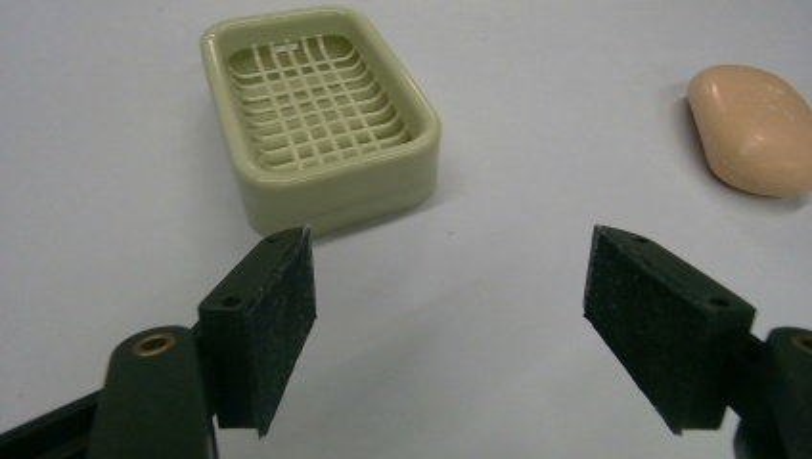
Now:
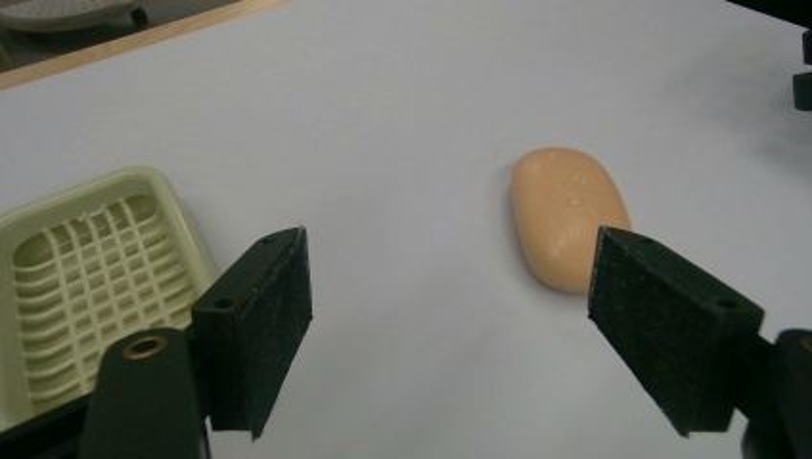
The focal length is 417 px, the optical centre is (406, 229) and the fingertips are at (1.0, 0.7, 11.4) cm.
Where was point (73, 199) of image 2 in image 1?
[282, 23]
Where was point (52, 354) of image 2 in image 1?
[275, 153]
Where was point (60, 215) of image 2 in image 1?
[268, 35]
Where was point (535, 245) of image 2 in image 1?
[725, 140]
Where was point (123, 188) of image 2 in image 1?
[325, 24]
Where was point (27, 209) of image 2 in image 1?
[243, 22]
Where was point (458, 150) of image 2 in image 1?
[624, 64]
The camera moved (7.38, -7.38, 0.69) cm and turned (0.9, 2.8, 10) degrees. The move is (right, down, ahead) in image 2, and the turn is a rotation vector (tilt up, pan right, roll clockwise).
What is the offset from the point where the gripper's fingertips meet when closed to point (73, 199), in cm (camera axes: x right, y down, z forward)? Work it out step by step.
Same point in image 1: (282, 23)
Lens distortion: small
Corrected for the turn = (282, 23) rotated by (-0.9, -2.8, -10) degrees = (227, 54)
Disparity in x = 227 - 73 = 154 px
Pixels from centre = 227 - 406 = -179 px
Depth = (focal length * move right - pixels from centre * move ahead) / disparity = (417 * 7.38 - (-179) * 0.69) / 154 = (3077.46 - (-123.51)) / 154 = 3200.97 / 154 = 20.8 cm
Right of the camera ≈ -16.8 cm
Down from the camera ≈ -1.5 cm
Offset = (right, down, depth) - fingertips = (-16.8, -1.5, 20.8) - (1.0, 0.7, 11.4) = (-17.8, -2.2, 9.4) cm
Between the fingers? no
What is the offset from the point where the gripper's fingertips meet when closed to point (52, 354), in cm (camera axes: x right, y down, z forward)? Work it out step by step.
Same point in image 1: (275, 153)
Lens distortion: small
Corrected for the turn = (275, 153) rotated by (-0.9, -2.8, -10) degrees = (242, 184)
Disparity in x = 242 - 52 = 190 px
Pixels from centre = 242 - 406 = -164 px
Depth = (focal length * move right - pixels from centre * move ahead) / disparity = (417 * 7.38 - (-164) * 0.69) / 190 = (3077.46 - (-113.16)) / 190 = 3190.62 / 190 = 16.8 cm
Right of the camera ≈ -14.4 cm
Down from the camera ≈ 5.1 cm
Offset = (right, down, depth) - fingertips = (-14.4, 5.1, 16.8) - (1.0, 0.7, 11.4) = (-15.4, 4.4, 5.4) cm
Between the fingers? no
